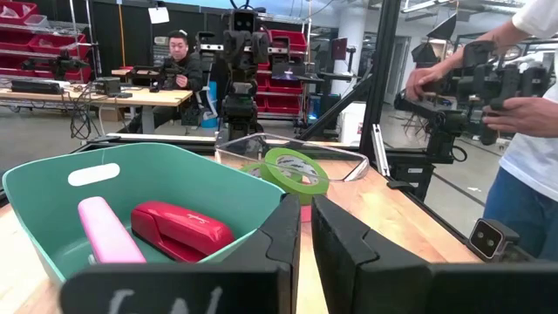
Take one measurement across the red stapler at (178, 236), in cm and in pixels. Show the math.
True size ≈ 6.1 cm
Edges: (170, 256), (189, 210)
Apparent size = √((189 - 170)² + (256 - 210)²) = 50 px
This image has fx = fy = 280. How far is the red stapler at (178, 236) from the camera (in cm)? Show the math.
Depth = focal length · true size / apparent size = 280 · 6.1 / 50 = 34.2 cm
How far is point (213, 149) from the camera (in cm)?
75.1
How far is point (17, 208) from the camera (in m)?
0.28
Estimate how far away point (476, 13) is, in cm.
462.0
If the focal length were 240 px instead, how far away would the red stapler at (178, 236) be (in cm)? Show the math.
Depth = focal length · true size / apparent size = 240 · 6.1 / 50 = 29.3 cm
